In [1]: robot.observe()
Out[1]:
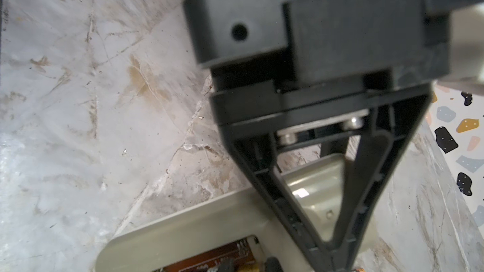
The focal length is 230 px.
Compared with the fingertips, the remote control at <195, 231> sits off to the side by 2.3 cm left.
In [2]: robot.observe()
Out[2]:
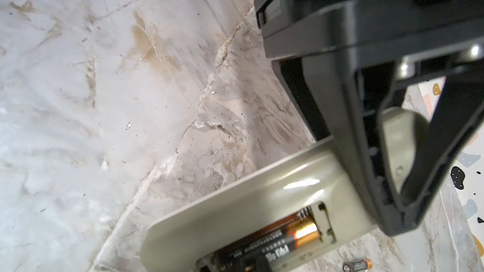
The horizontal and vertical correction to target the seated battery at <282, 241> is 1.4 cm right and 1.1 cm up.
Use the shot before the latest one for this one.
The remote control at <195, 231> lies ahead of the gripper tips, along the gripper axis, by 1.0 cm.
